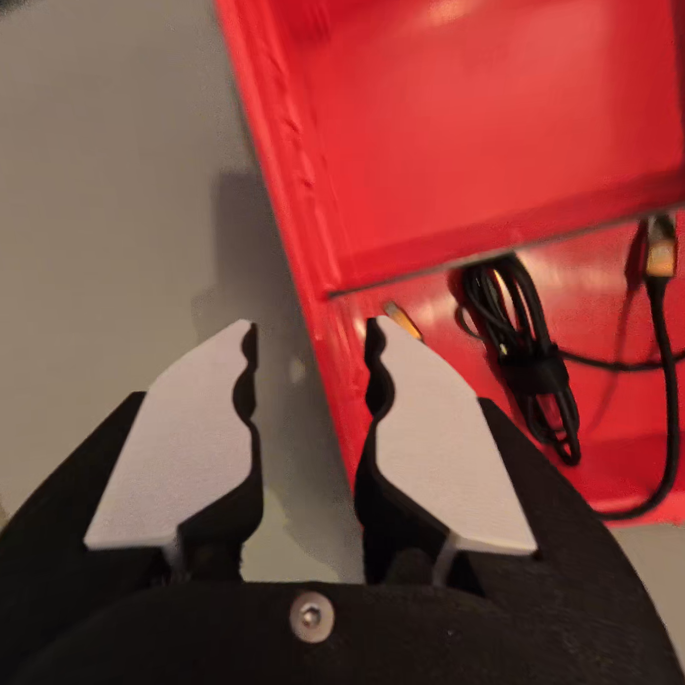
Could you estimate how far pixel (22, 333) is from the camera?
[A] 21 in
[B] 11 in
[B]
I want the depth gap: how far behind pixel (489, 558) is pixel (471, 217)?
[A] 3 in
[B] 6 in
[B]
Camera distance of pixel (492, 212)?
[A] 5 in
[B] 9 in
[B]
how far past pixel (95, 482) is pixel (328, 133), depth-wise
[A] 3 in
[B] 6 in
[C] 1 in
[B]
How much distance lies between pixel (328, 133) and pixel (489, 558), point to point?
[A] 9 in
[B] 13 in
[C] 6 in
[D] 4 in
[A]
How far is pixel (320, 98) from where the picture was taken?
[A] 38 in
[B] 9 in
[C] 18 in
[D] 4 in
[B]
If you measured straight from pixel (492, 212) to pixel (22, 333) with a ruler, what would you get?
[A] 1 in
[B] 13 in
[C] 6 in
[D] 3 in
[B]
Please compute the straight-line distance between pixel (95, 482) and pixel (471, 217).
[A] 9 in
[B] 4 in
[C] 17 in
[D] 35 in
[A]
